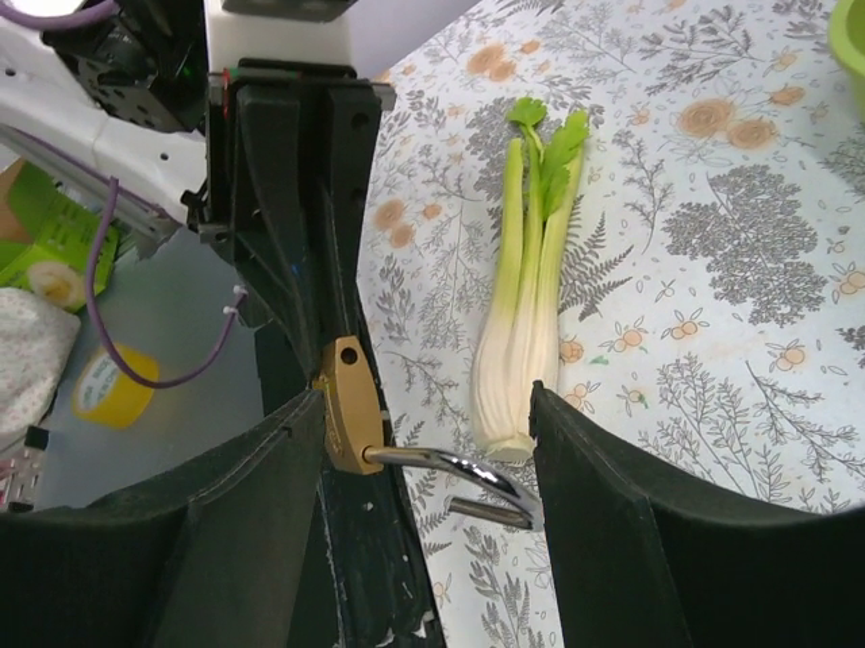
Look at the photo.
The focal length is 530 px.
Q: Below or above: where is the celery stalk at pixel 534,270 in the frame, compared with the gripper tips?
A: In the frame, the celery stalk at pixel 534,270 is above the gripper tips.
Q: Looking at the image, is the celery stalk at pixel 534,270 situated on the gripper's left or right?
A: Relative to my fingers, the celery stalk at pixel 534,270 is on my right.
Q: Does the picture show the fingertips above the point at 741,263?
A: No.
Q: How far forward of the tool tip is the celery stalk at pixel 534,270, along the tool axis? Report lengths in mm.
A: To be level with the celery stalk at pixel 534,270, the gripper must still advance 208 mm.
